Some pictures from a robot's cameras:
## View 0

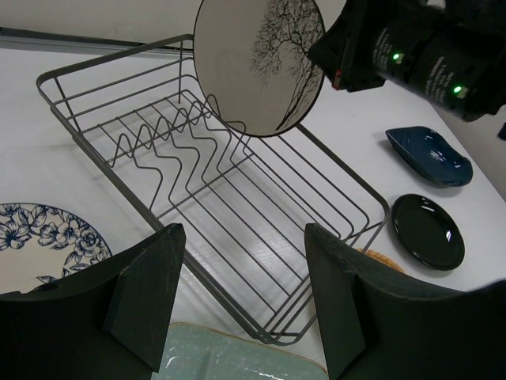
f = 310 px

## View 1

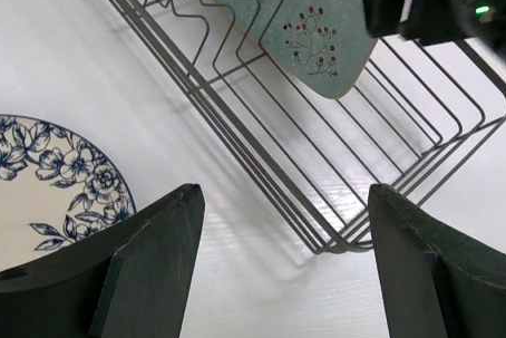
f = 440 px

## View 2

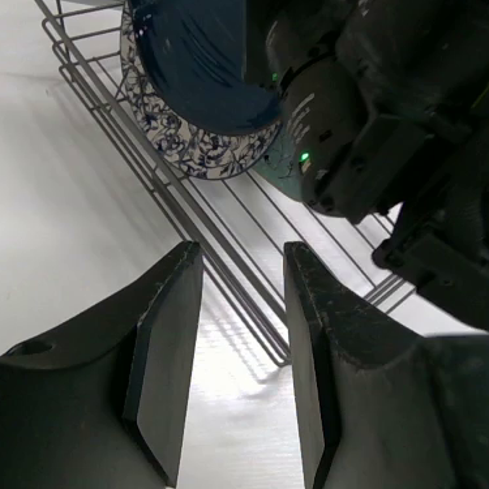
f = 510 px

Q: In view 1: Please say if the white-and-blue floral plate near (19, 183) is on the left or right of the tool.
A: left
